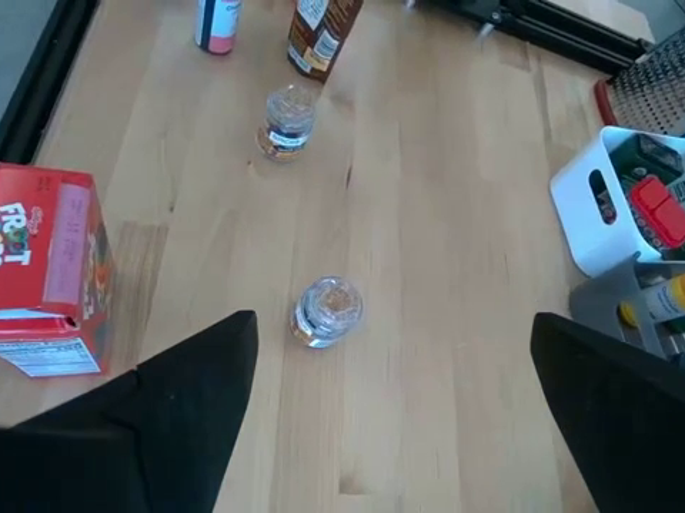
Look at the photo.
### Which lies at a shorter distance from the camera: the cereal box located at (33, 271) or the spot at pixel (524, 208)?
Between the spot at pixel (524, 208) and the cereal box located at (33, 271), the nearer to the camera turns out to be the cereal box located at (33, 271).

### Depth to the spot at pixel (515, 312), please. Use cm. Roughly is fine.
The range from the camera to the spot at pixel (515, 312) is 42 centimetres.

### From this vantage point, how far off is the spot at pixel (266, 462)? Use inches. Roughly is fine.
Measured from the camera, the spot at pixel (266, 462) is 12 inches away.

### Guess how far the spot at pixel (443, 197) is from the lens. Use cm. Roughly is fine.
From where the picture was taken, the spot at pixel (443, 197) is about 45 centimetres away.

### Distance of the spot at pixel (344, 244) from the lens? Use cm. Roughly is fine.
Along the camera's viewing axis, the spot at pixel (344, 244) is 39 centimetres out.

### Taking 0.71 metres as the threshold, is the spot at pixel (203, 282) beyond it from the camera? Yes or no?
no

